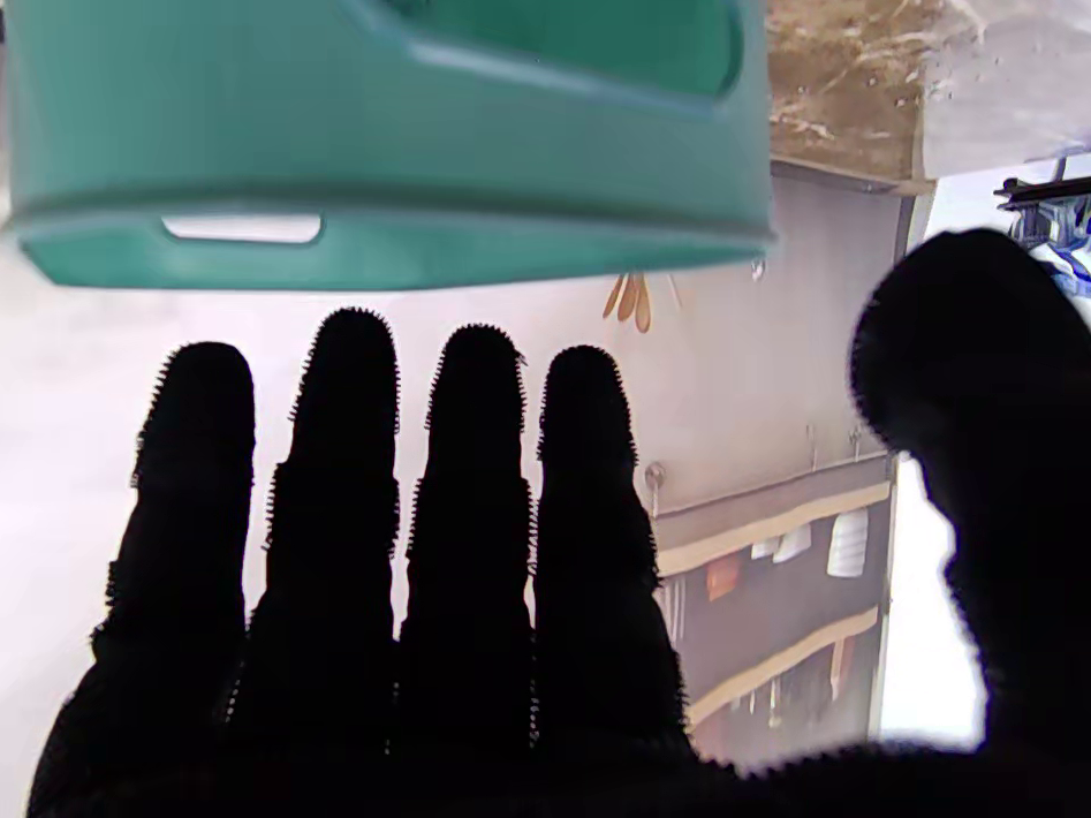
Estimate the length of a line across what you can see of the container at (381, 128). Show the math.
True span ≈ 13.8 cm
Edges: (8, 139), (768, 139)
Span in pixels = 768 − 8 = 760 px
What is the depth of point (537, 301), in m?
0.600
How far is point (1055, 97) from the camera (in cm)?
44.5
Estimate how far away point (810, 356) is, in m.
0.826
